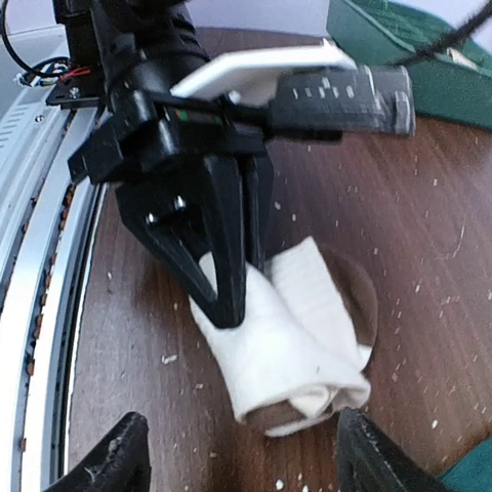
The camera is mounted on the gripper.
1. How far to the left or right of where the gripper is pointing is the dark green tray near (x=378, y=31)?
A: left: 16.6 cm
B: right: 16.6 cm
B
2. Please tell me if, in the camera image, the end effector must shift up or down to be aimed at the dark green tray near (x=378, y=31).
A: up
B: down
A
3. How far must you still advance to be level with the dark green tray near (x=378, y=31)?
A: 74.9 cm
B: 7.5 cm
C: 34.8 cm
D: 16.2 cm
C
